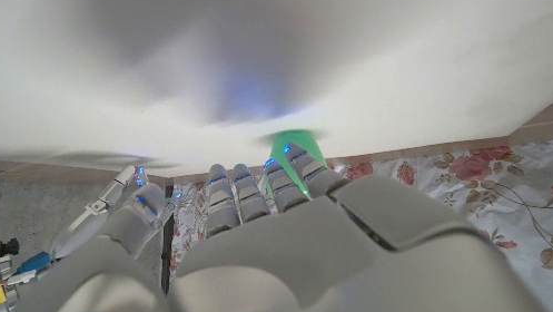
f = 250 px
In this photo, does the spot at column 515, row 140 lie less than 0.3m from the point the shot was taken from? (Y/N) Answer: N
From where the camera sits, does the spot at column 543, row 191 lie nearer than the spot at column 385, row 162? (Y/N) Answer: Y
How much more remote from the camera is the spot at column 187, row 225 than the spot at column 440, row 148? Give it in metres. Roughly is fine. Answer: 0.43m
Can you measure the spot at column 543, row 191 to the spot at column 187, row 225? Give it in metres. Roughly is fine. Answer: 0.95m
